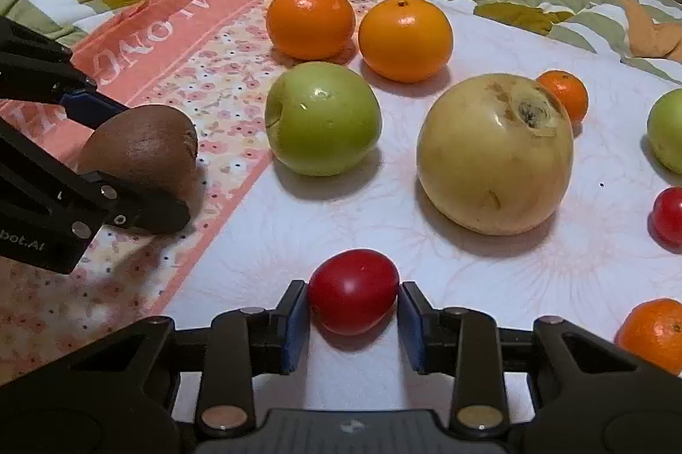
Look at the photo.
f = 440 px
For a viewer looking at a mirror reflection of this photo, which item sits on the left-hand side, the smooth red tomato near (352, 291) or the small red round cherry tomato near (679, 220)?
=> the small red round cherry tomato
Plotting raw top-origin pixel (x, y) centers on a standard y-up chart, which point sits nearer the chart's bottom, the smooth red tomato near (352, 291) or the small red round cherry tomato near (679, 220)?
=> the small red round cherry tomato
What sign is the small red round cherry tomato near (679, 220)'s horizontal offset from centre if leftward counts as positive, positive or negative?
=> negative
